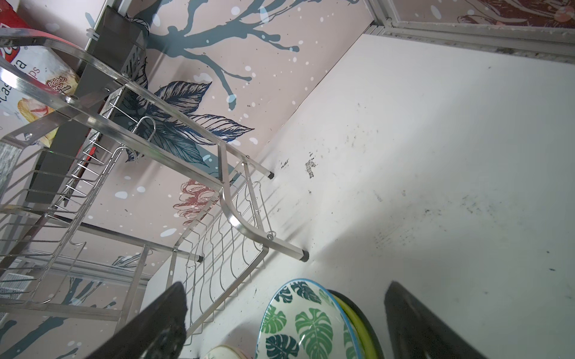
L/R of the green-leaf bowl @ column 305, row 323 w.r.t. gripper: right
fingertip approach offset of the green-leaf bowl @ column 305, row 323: 7 cm
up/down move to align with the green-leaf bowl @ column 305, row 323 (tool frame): down 14 cm
